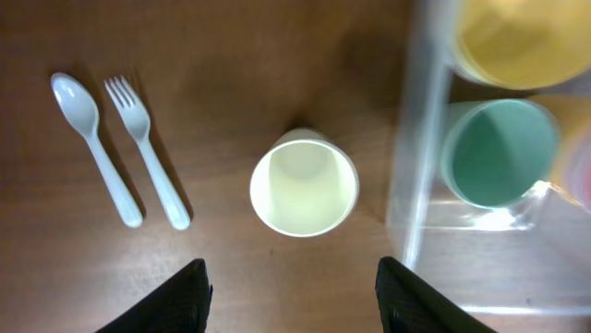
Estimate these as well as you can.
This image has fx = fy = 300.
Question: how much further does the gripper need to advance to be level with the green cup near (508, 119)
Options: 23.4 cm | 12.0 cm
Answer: 12.0 cm

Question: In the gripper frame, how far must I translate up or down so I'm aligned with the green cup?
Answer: up: 1.4 cm

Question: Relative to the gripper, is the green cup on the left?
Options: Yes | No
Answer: No

